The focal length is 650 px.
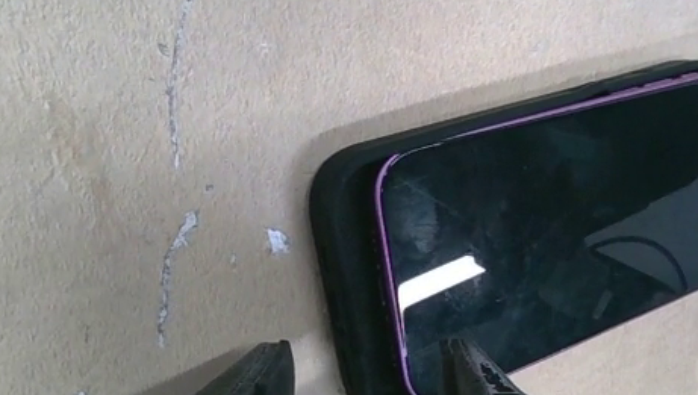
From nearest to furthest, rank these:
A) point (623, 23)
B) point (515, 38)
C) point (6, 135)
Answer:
point (6, 135)
point (515, 38)
point (623, 23)

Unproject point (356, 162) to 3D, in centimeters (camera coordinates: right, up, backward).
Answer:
(0.2, 0.8, -15.3)

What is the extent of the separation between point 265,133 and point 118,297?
47 millimetres

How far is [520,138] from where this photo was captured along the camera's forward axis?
169 mm

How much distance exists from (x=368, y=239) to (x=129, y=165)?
0.186 feet

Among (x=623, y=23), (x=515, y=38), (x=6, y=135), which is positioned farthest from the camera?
(x=623, y=23)

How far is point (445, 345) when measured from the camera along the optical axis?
0.165 m

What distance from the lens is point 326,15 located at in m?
0.150

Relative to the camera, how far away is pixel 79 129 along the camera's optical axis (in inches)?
5.08

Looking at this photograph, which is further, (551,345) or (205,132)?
(551,345)

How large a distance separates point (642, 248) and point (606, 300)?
0.021 meters

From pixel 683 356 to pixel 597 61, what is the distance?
0.135 m

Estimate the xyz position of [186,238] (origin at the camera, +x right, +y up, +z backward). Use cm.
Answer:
(-3.5, -0.9, -14.3)

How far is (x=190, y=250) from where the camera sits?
5.65 inches

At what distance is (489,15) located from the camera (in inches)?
6.80

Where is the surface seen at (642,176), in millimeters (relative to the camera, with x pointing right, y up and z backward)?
(90, 7, -194)

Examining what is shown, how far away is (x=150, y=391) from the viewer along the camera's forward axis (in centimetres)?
14.4

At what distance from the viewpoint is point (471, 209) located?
6.52 inches

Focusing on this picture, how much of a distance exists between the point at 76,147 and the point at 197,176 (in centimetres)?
2.4

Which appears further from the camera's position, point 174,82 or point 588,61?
point 588,61

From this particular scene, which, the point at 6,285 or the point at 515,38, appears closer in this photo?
the point at 6,285

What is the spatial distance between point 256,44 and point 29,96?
0.148 ft

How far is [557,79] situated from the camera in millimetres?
189
